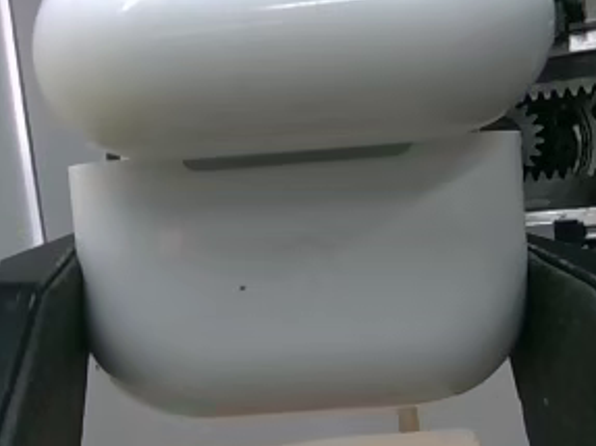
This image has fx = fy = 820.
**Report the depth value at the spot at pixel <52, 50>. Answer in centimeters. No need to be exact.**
8

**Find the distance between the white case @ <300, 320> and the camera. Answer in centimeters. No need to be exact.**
9

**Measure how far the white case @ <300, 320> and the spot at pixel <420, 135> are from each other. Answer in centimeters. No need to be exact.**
2

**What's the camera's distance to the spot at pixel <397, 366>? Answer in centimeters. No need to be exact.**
9

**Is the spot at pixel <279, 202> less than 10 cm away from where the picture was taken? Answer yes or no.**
yes

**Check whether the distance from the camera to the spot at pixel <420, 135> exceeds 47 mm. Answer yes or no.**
yes

